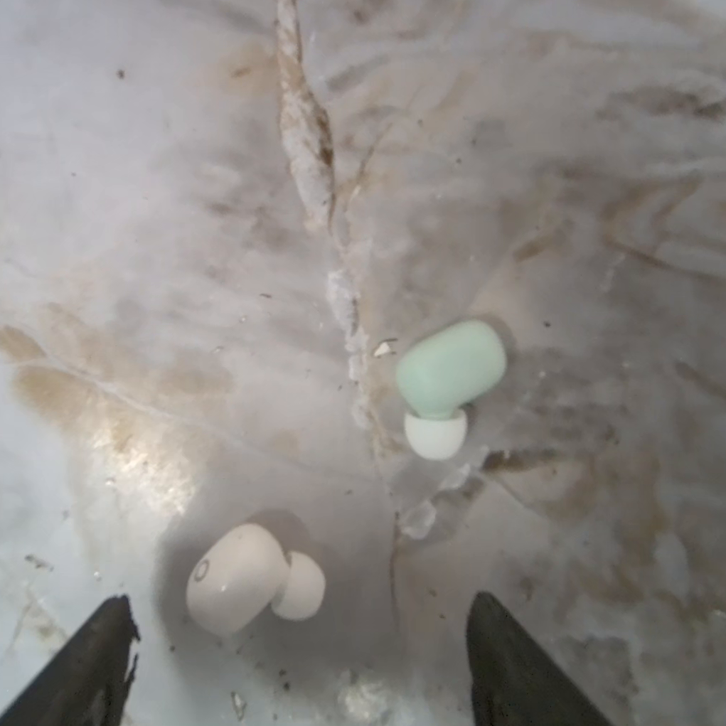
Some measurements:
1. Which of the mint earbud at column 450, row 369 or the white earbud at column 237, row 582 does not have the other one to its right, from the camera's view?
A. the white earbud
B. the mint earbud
B
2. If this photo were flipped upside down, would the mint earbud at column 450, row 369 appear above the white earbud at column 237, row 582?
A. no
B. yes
A
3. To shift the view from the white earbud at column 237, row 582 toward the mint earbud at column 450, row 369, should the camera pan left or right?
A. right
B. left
A
